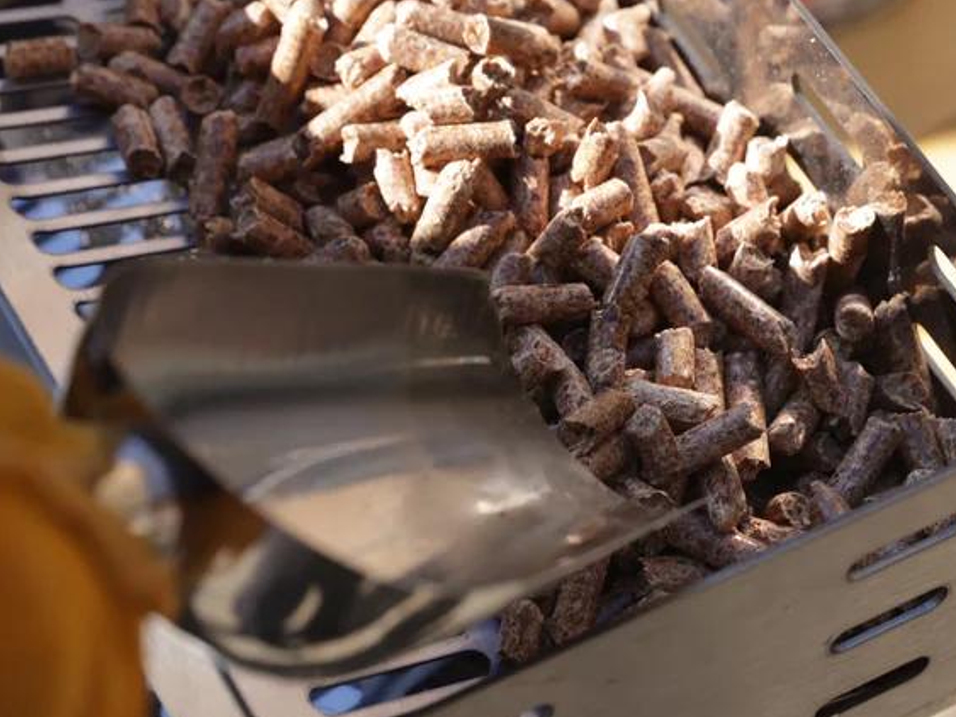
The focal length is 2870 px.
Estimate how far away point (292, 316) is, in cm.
45.5
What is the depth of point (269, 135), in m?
0.66
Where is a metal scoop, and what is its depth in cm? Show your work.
Pixel: (333, 452)
Edge pixels: (84, 340), (583, 564)
Size in pixels = √((583 - 84)² + (564 - 340)²) = 547 px
True size ≈ 8.5 cm
Depth = focal length × true size / size in pixels = 2870 × 8.5 / 547 = 44.6 cm
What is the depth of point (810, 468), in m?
0.61
